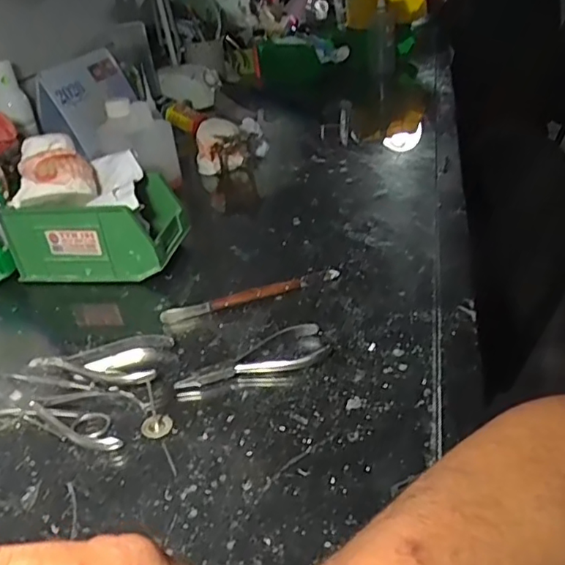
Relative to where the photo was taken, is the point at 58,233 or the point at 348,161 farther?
the point at 348,161

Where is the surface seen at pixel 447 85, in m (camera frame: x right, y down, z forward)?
(0.323, -0.385, 1.131)

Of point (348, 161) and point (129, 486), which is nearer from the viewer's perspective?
point (129, 486)

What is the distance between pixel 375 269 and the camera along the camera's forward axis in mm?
573

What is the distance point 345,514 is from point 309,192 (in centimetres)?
48.3

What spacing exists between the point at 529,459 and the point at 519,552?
46mm

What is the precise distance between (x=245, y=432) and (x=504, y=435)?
0.596ft

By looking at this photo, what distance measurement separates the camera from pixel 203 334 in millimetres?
511

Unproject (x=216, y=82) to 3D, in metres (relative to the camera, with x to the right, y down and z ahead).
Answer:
(-0.140, -0.423, 1.220)

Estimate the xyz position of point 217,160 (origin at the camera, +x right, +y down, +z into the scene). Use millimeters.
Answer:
(-95, -179, 848)

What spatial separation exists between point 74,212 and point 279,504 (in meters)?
0.369

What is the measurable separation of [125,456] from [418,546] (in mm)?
231

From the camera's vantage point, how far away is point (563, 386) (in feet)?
5.151

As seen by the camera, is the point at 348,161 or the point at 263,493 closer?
the point at 263,493

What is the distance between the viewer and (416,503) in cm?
26.1

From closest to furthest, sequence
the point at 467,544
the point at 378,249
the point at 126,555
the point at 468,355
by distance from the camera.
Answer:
the point at 126,555, the point at 467,544, the point at 468,355, the point at 378,249

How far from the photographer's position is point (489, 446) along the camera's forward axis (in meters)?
0.288

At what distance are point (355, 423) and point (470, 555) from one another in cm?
16.5

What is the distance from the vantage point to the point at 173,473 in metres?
0.381

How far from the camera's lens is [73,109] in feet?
2.942

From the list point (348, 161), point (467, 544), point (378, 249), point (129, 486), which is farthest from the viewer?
point (348, 161)

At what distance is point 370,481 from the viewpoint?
14.16 inches

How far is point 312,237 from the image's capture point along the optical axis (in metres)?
0.655
